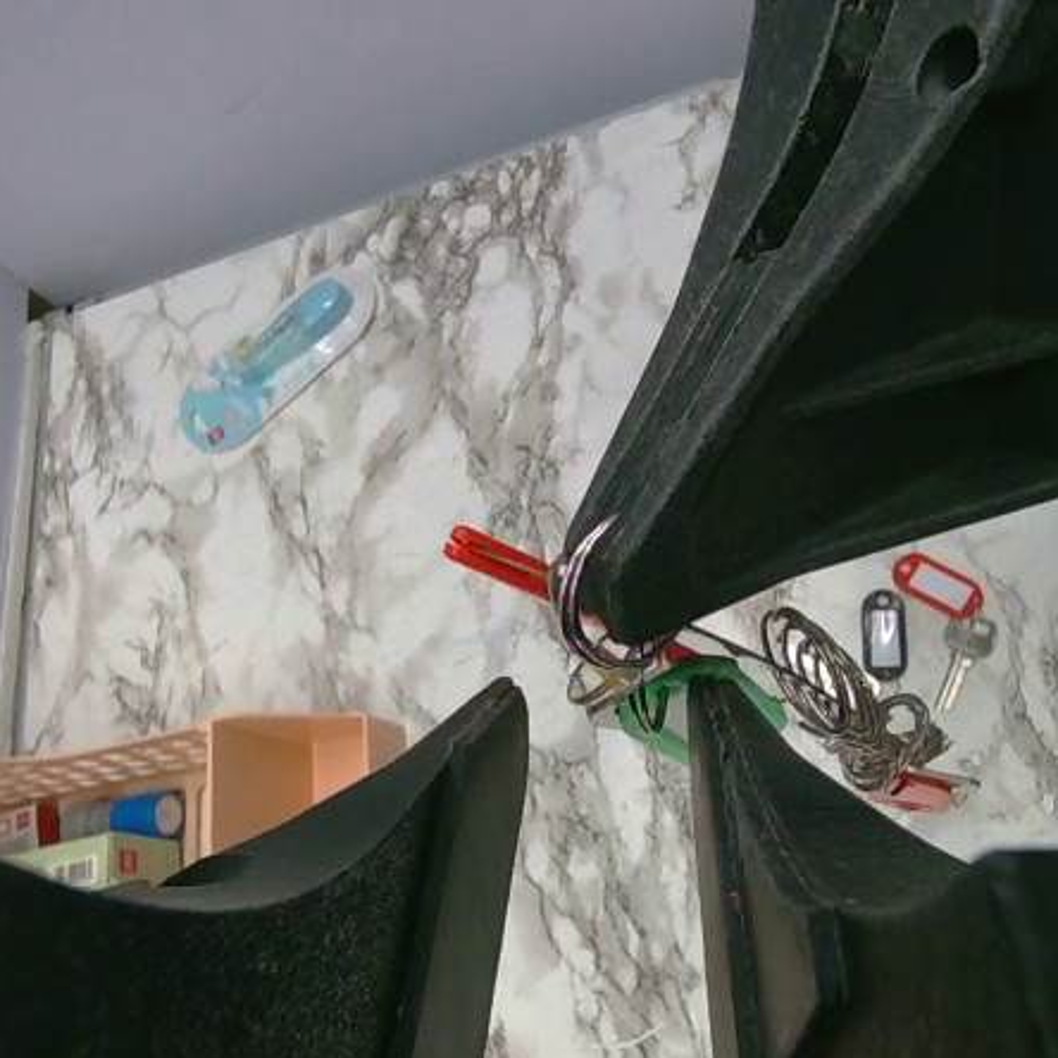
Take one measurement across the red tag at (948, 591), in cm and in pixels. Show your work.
True size: about 4.8 cm
Edge pixels: (896, 563), (980, 608)
Size in pixels = sqrt((980 - 896)^2 + (608 - 563)^2) = 95 px
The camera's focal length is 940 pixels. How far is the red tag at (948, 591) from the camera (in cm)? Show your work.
Distance from the camera = focal length * true size / size in pixels = 940 * 4.8 / 95 = 47.5 cm
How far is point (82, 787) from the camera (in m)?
0.569
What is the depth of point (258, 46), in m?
0.595
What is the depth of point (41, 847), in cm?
56.2
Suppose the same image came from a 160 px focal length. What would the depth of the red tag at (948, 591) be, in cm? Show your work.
Distance from the camera = focal length * true size / size in pixels = 160 * 4.8 / 95 = 8.1 cm
